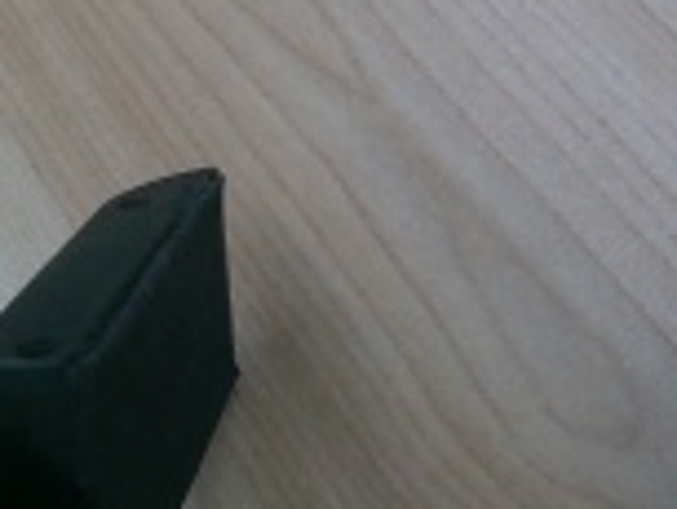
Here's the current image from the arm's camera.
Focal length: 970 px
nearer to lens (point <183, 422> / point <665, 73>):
point <183, 422>
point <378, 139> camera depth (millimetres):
119
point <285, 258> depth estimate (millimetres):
114
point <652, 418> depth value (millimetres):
101
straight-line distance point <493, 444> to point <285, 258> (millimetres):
32
